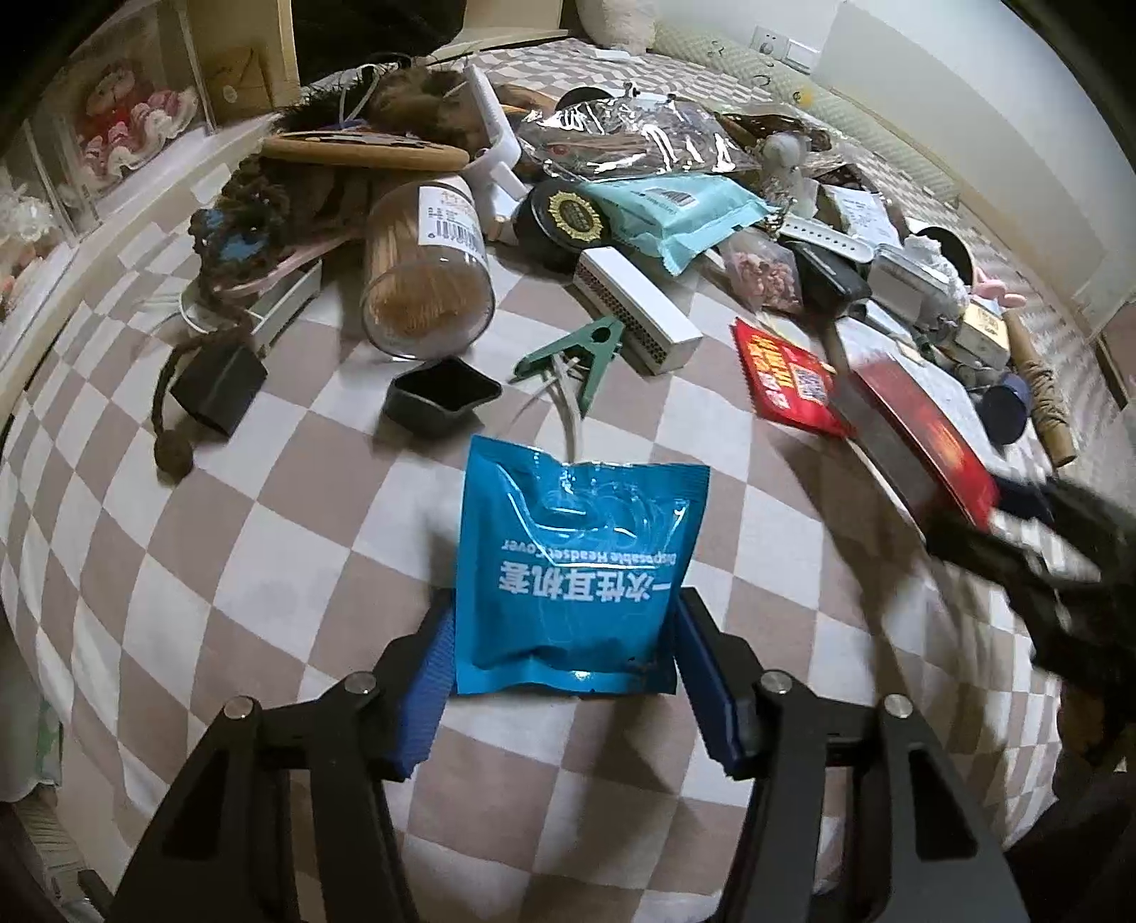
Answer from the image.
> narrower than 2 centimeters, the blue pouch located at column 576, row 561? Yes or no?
no
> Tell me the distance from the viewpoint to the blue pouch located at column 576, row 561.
about 4.0 inches
